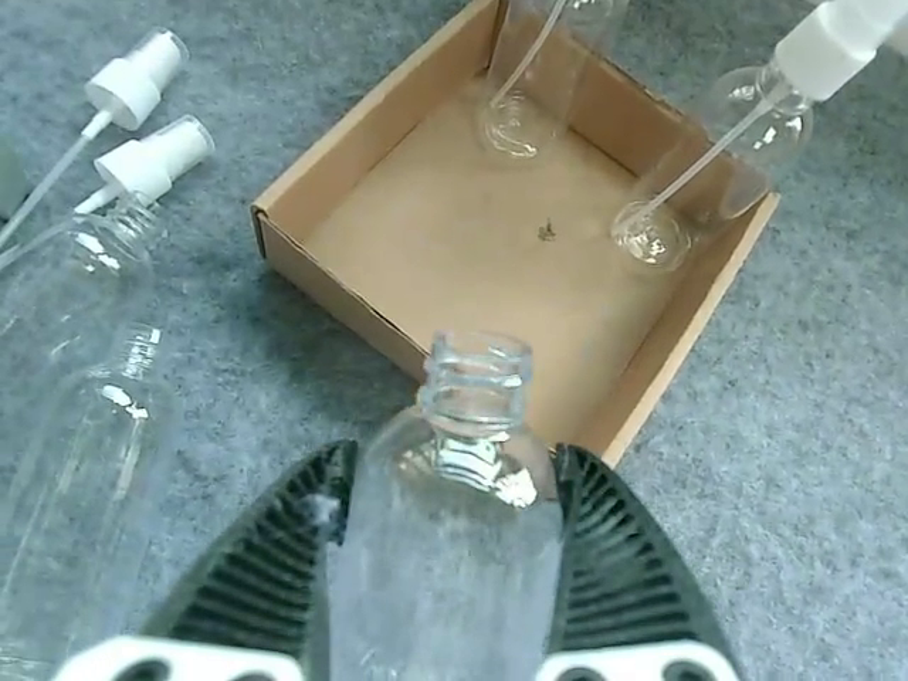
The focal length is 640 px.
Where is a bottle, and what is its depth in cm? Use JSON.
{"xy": [77, 507], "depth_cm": 21.6}
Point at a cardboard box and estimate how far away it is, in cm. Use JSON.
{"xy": [395, 220], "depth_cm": 27.2}
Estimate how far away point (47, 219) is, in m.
0.245
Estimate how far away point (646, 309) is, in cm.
28.3
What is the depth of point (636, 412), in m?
0.221
